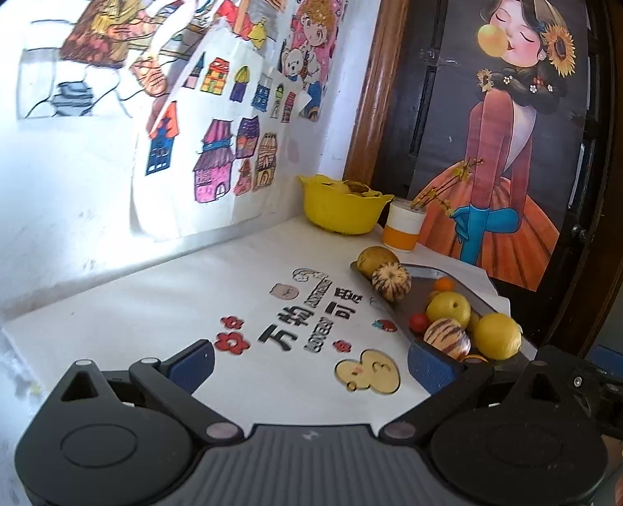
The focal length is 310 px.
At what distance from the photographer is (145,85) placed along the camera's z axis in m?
0.216

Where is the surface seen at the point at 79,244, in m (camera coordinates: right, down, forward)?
(-0.200, -0.010, 0.206)

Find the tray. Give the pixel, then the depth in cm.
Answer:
[427,274], 48.8 cm

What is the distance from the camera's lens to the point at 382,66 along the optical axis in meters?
0.625

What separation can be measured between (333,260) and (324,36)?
45.4 centimetres

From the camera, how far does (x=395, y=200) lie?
0.597 metres

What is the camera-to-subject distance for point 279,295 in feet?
1.100

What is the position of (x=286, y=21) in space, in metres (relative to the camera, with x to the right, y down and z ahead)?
(-0.039, -0.363, 0.372)

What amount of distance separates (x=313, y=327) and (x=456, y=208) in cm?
76.0

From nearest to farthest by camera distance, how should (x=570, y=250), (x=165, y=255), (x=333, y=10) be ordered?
(x=165, y=255) → (x=333, y=10) → (x=570, y=250)

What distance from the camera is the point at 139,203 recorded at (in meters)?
0.258

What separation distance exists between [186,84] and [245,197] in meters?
0.209

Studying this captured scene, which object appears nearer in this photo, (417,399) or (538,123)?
(417,399)

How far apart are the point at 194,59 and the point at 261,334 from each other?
0.277 meters

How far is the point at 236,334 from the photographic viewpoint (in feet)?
0.814

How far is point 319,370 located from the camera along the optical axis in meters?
0.231

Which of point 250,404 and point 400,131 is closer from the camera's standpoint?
point 250,404

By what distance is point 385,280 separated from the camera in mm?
362
